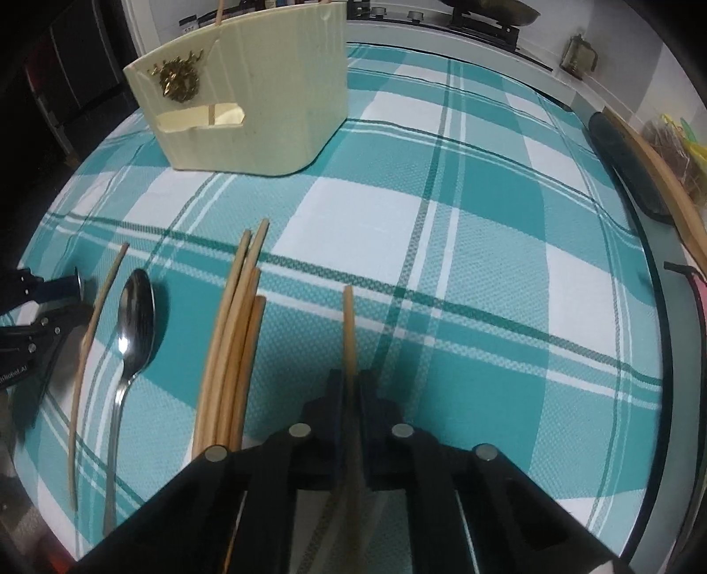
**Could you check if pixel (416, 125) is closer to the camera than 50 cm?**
yes

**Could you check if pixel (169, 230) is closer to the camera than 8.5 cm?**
no

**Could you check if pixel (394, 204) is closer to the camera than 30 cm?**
yes

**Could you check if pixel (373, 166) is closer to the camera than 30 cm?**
yes

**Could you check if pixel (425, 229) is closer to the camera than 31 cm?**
yes

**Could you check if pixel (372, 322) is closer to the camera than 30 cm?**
yes

